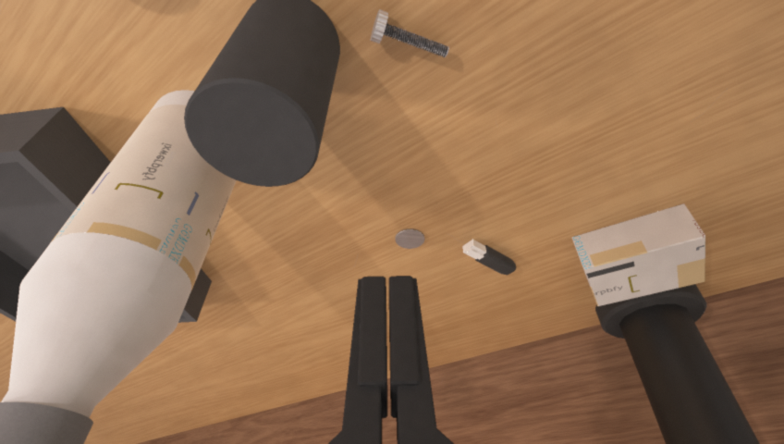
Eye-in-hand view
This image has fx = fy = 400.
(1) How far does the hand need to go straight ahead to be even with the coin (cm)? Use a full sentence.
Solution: In the gripper's forward direction, the gap from the tips to the coin measures 14.2 cm.
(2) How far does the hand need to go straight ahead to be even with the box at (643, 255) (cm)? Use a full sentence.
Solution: To be level with the box, the gripper must still advance 10.7 cm.
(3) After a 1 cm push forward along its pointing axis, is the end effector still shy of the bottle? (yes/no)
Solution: Yes
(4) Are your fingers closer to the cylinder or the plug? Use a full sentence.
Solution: Measured against the cylinder and the plug, the gripper tips sit closer to the cylinder.
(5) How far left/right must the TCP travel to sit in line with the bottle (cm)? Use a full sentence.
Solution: To be in line with the bottle, the fingertips should slide 10.2 cm left.
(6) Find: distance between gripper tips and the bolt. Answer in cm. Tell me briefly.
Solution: Distance from the fingertips to the bolt: 13.5 cm.
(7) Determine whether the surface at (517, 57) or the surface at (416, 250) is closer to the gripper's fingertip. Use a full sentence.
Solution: When the surface at (517, 57) and the surface at (416, 250) are compared by distance to the fingertips, the closer is the surface at (517, 57).
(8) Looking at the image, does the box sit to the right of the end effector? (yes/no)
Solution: Yes
